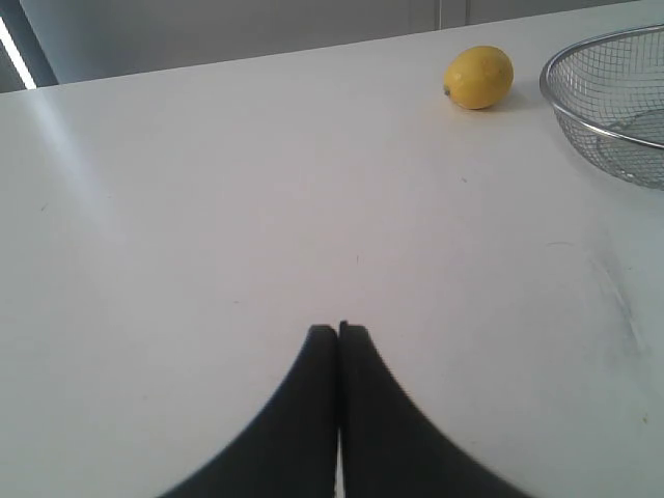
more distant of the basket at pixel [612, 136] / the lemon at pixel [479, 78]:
The lemon
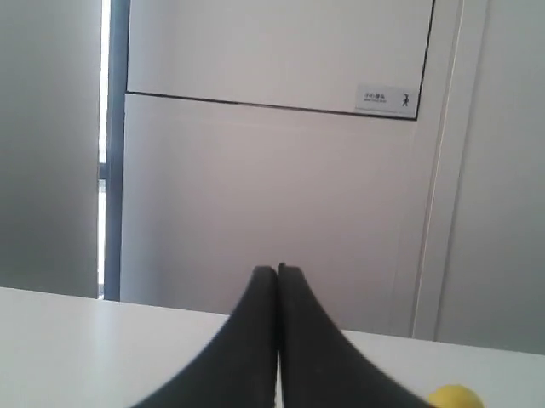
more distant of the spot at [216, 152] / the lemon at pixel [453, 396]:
The spot at [216, 152]
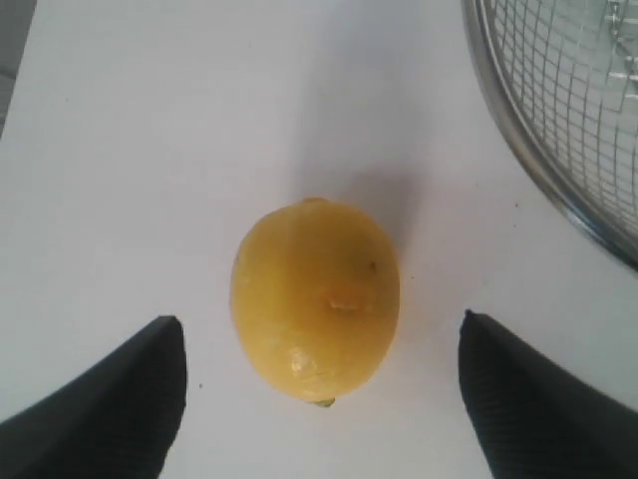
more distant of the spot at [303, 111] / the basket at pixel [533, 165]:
The spot at [303, 111]
